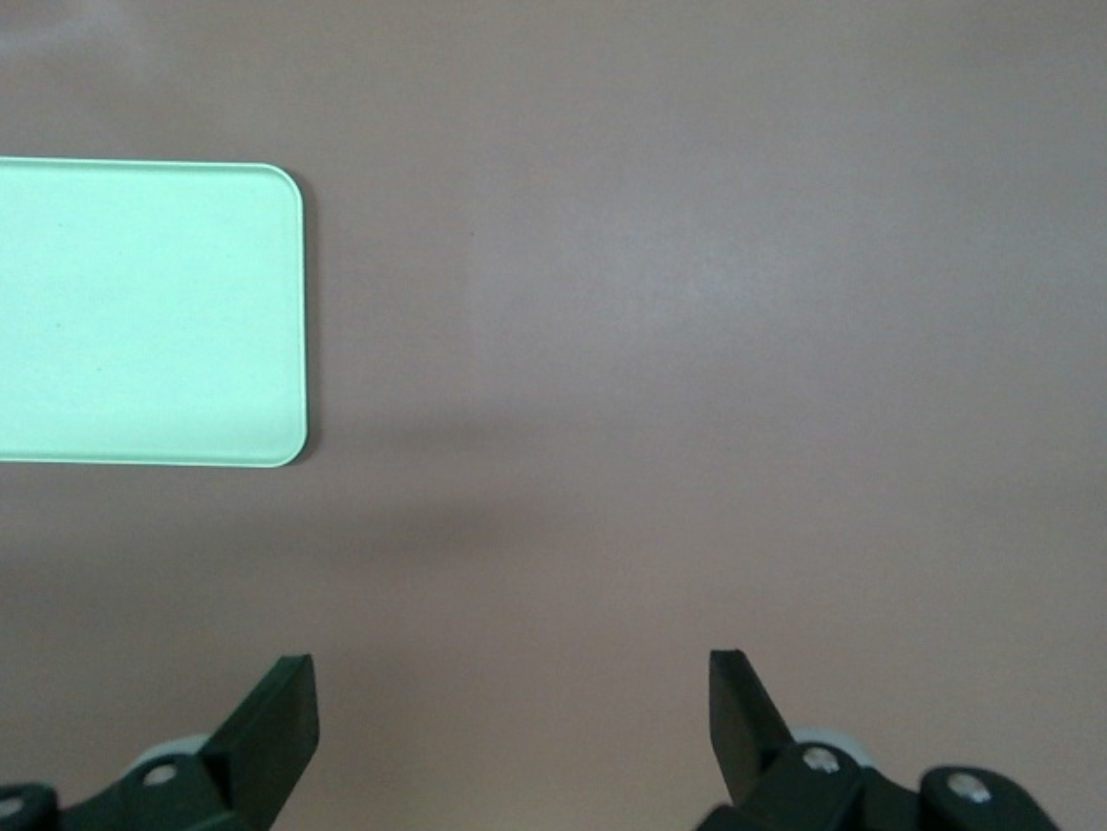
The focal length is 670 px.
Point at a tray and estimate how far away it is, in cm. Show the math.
Location: (151, 276)
Edge pixels: (153, 163), (153, 463)
Apparent size = 463 - 163 = 300 px
Real size ≈ 26.5 cm
Depth = focal length × real size / apparent size = 670 × 26.5 / 300 = 59.2 cm
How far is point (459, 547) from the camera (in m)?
0.620
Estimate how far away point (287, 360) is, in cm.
59.7
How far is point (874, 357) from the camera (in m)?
0.599
